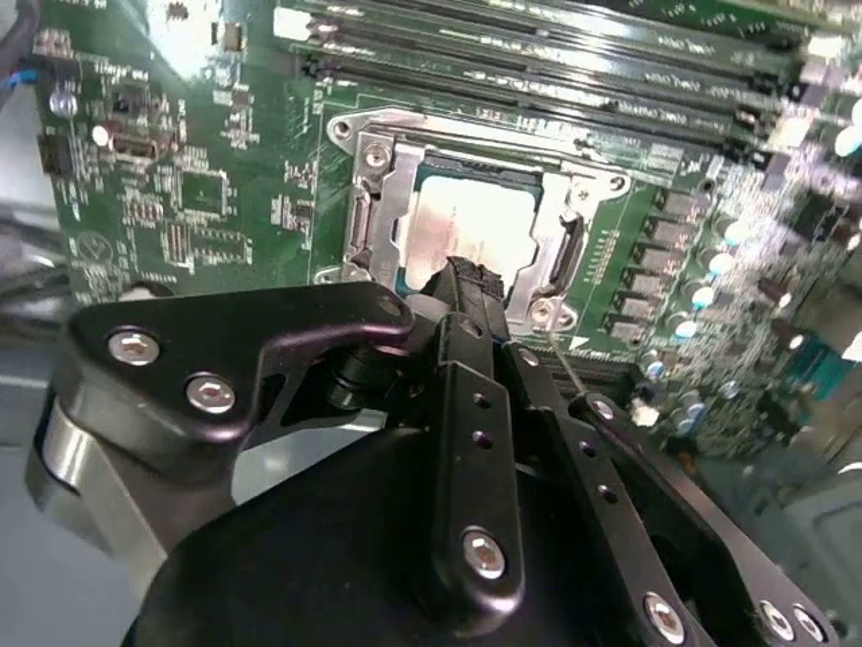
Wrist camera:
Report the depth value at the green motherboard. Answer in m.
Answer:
~0.175 metres
